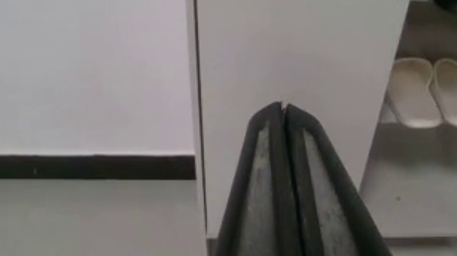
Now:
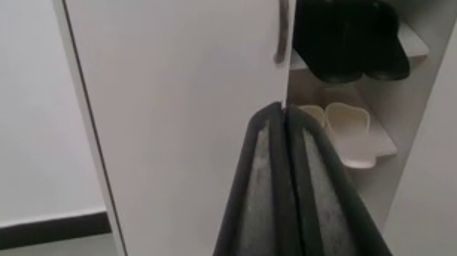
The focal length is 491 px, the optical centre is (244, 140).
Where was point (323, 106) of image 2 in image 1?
[432, 61]
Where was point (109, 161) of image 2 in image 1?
[208, 66]
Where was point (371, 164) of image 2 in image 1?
out of view
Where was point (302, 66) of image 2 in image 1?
out of view
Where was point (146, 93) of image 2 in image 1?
out of view
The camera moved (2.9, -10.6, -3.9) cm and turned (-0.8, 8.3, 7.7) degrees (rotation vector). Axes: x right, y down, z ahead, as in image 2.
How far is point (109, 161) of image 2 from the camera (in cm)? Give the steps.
Same point in image 1: (208, 66)
Lens distortion: small
Corrected for the turn = (208, 66) rotated by (0.8, -8.3, -7.7) degrees = (125, 68)
Parallax in y = 68 - 161 = -93 px
Pixels from centre = 68 - 140 = -72 px
Depth = (focal length · move down - pixels from centre · move ahead) / parallax = (491 · (-10.6) - (-72) · (-3.9)) / (-93) = (-5204.6 - 280.8) / (-93) = -5485.4 / (-93) = 59.0 cm
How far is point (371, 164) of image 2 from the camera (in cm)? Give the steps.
Same point in image 1: out of view, so can't triangulate
Depth by eye ≈ 78.2 cm
